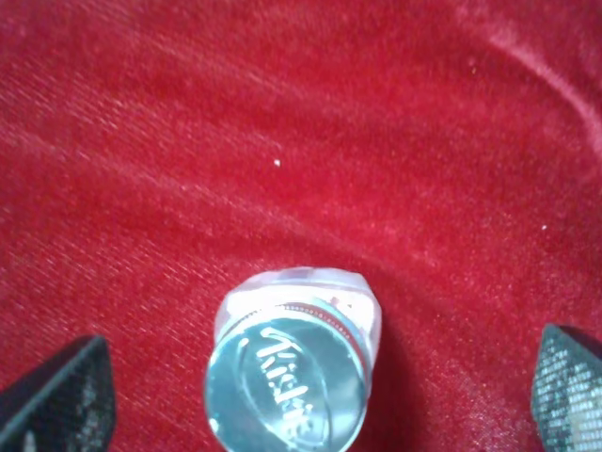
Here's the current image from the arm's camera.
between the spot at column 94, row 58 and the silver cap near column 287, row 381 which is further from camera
The spot at column 94, row 58
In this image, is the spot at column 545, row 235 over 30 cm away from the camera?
No
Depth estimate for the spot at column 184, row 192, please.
19.1 cm
